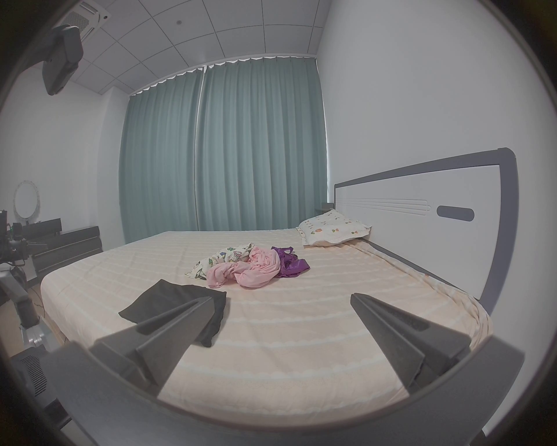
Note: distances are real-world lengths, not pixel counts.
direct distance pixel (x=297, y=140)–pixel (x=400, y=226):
1.61 metres
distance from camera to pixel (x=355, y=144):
1.02 metres
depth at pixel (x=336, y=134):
1.38 metres
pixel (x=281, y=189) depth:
1.85 metres
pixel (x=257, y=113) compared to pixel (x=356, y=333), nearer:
pixel (x=356, y=333)
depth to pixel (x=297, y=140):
1.76 metres
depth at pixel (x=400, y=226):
0.61 metres
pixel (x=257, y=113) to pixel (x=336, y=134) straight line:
1.06 metres
